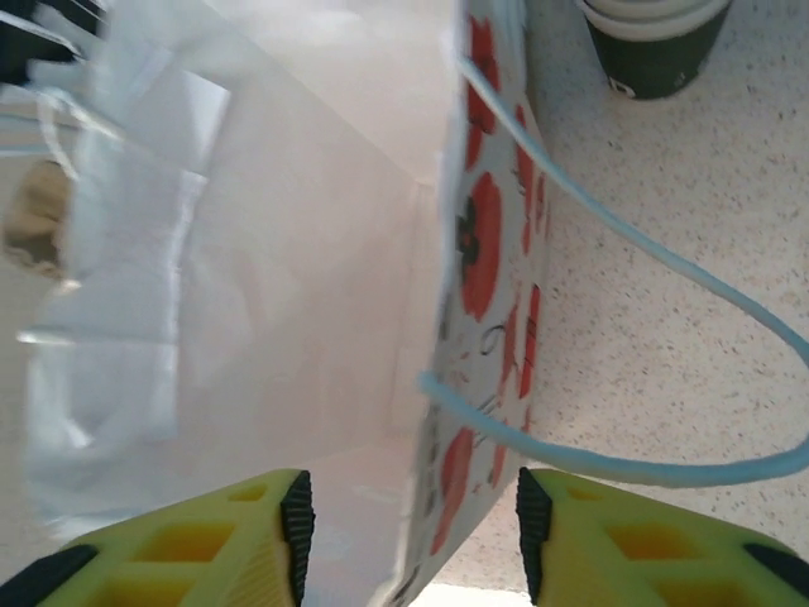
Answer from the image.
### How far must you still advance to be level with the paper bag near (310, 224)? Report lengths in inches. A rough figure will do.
8

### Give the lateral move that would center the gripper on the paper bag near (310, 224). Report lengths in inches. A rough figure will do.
2 left

